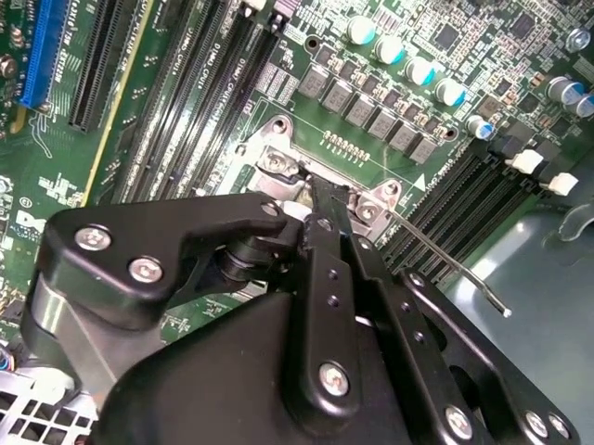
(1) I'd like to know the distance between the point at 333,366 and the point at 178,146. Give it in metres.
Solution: approx. 0.115 m
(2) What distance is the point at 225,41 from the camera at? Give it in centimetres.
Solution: approx. 13.0 cm
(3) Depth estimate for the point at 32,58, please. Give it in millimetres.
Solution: approx. 123 mm
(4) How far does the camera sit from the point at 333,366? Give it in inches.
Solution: approx. 2.6 in
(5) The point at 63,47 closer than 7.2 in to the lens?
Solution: yes
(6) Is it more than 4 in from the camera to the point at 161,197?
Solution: yes
